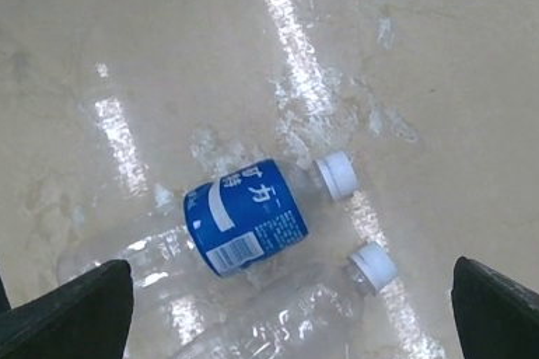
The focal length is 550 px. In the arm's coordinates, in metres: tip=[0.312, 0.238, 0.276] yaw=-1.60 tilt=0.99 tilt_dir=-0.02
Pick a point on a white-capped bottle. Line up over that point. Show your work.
White-capped bottle: at (296, 323)
Going straight down, the gripper lands at: (301, 268)
Error right in the image ≈ -0.004 m
Error up in the image ≈ -0.036 m
Image right, in the arm's axes = (cos(yaw), sin(yaw)) = (cos(-1.60), sin(-1.60)) = (-0.029, -1.000)
Image up, in the arm's axes = (-sin(yaw), cos(yaw)) = (1.000, -0.029)
Move = error right × image right + error up × image up = -0.004 × (-0.029, -1.000) + (-0.036) × (1.000, -0.029) = (-0.036, 0.005) m
Target = tip + move = (0.312, 0.238) + (-0.036, 0.005) = (0.276, 0.243) m
Length of the move = √((-0.036)² + 0.005²) = 0.036 m
Lined up before the move (within 0.02 m)? 0.036 ≥ 0.02, so no
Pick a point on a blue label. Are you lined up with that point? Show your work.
Blue label: at (244, 216)
Going straight down, the gripper lands at: (301, 268)
Error right in the image ≈ -0.036 m
Error up in the image ≈ 0.034 m
Image right, in the arm's axes = (cos(yaw), sin(yaw)) = (cos(-1.60), sin(-1.60)) = (-0.029, -1.000)
Image up, in the arm's axes = (-sin(yaw), cos(yaw)) = (1.000, -0.029)
Move = error right × image right + error up × image up = -0.036 × (-0.029, -1.000) + 0.034 × (1.000, -0.029) = (0.035, 0.035) m
Target = tip + move = (0.312, 0.238) + (0.035, 0.035) = (0.347, 0.273) m
Length of the move = √(0.035² + 0.035²) = 0.049 m
Lined up (within 0.02 m)? 0.049 ≥ 0.02, so no
